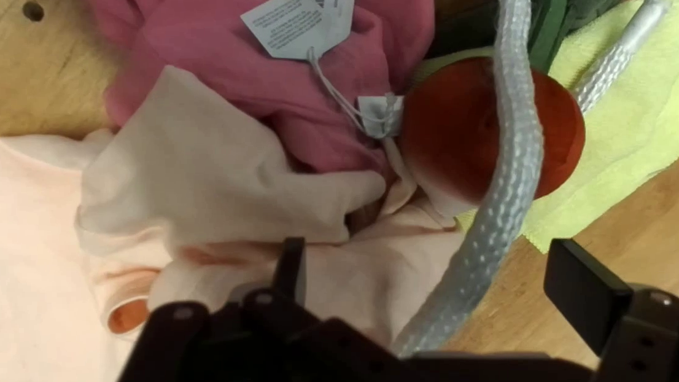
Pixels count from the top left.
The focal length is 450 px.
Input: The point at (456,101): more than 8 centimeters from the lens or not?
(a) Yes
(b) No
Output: (a)
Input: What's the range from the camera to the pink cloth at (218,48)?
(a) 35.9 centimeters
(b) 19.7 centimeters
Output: (b)
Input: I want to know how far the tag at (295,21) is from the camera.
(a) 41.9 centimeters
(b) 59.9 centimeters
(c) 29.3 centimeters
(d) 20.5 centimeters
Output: (d)
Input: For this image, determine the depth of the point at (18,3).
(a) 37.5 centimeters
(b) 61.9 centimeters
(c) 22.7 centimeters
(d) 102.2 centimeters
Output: (c)
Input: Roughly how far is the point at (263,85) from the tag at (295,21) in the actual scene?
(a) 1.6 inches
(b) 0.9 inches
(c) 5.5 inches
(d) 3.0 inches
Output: (a)
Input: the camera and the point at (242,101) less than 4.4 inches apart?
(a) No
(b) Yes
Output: (a)
